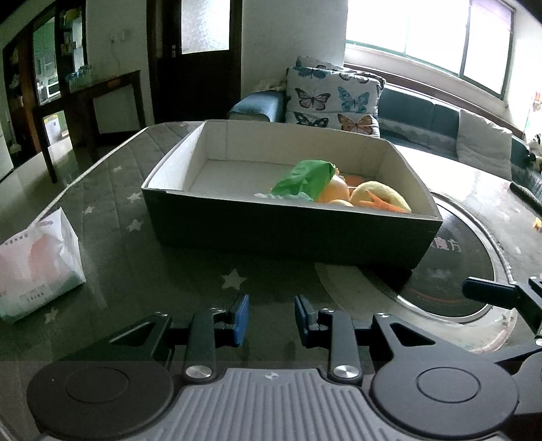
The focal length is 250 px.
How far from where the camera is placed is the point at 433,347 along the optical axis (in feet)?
0.207

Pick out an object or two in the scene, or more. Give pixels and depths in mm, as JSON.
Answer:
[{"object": "butterfly-print cushion", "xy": [333, 99], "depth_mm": 1393}, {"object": "thin orange carrot-like strip", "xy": [380, 204], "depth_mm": 219}, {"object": "quilted grey table cover", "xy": [112, 190], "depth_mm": 340}, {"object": "box", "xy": [291, 234], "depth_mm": 220}]

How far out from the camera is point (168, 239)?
24.3 cm

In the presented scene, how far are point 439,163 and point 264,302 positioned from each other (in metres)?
0.546

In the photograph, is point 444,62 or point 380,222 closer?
point 380,222

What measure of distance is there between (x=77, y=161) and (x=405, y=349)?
3.141 m

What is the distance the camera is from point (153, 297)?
208 mm

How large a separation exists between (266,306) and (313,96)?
1556 mm

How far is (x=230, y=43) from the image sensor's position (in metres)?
1.602

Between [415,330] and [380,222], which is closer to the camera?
[415,330]

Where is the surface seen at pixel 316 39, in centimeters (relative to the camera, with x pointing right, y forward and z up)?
(32.6, 144.7, 149.8)

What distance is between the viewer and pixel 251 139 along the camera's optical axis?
35.7cm

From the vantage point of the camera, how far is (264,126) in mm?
342

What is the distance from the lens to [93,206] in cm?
30.6

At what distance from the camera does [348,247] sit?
0.749 ft

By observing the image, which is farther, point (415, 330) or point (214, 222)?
point (214, 222)

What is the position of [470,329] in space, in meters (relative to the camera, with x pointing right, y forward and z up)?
(0.205, 0.189, -0.095)

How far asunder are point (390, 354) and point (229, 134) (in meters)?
0.358
